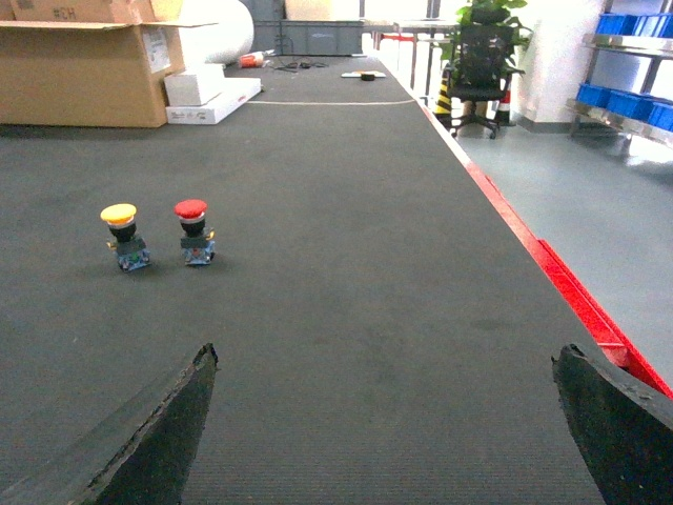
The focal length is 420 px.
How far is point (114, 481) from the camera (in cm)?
6.2
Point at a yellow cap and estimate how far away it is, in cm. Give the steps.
Location: (118, 215)
Edges: (101, 214), (135, 214)
Span in the image = 135 − 101 = 34 px
True span ≈ 3.9 cm
Depth = focal length × true span / span in the image = 420 × 3.9 / 34 = 48.2 cm
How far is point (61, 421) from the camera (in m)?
0.34
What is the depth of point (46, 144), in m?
1.01
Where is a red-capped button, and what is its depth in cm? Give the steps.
Location: (187, 209)
Edges: (175, 208), (206, 208)
Span in the image = 206 − 175 = 31 px
True span ≈ 3.8 cm
Depth = focal length × true span / span in the image = 420 × 3.8 / 31 = 51.5 cm
